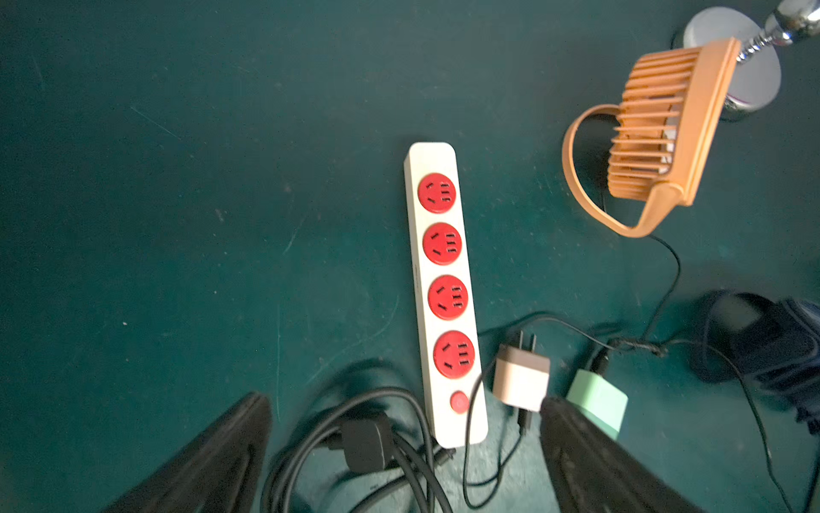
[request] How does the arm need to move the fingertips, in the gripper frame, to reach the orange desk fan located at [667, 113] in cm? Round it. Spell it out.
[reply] right twenty-one centimetres, up eight centimetres, forward eighteen centimetres
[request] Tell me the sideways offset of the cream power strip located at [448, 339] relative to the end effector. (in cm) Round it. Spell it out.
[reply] right four centimetres
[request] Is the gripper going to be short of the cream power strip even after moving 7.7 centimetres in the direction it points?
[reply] yes
